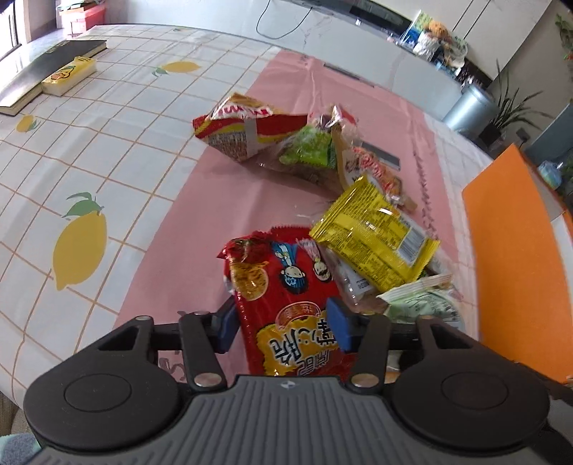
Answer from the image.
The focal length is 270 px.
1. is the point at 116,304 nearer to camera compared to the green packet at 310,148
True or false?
True
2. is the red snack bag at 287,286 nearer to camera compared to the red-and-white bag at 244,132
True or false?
True
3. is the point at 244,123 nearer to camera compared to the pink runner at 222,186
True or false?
True
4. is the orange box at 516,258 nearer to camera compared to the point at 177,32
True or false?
True
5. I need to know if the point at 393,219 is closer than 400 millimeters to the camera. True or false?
True
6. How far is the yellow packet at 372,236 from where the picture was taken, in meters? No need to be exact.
About 0.19 meters
